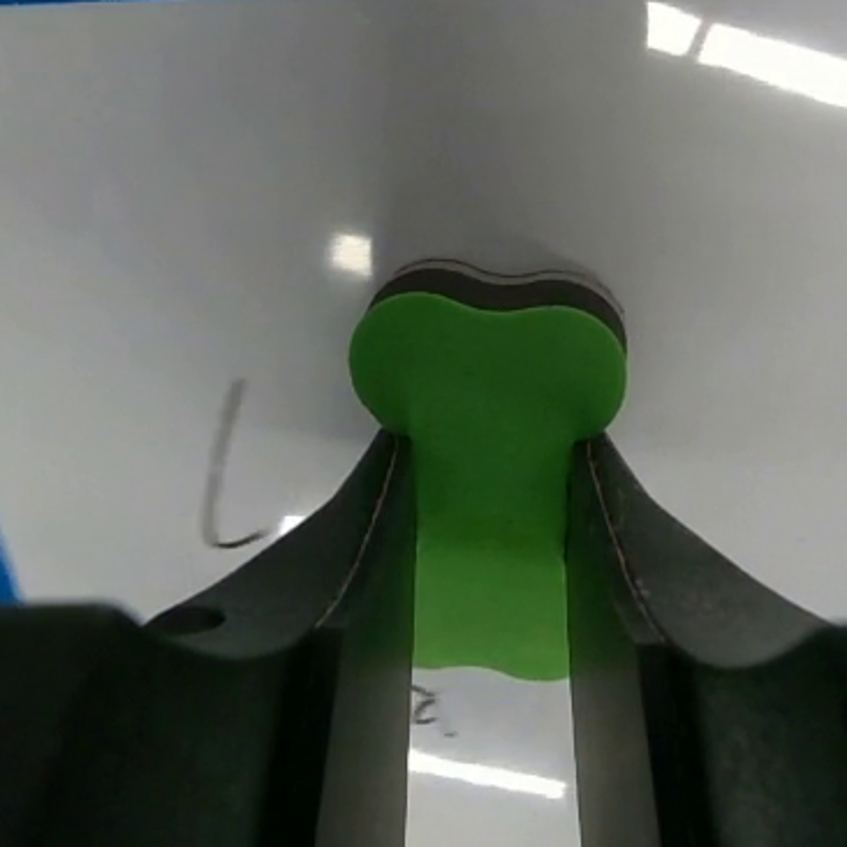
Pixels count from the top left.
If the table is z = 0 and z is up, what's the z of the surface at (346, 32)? It's 0 mm up.
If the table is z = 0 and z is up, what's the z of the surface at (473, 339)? Its height is 19 mm.
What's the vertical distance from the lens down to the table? It's 135 mm up.
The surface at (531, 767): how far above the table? Its height is 0 mm.
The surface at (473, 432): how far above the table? It's 21 mm up.
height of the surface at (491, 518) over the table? Its height is 22 mm.
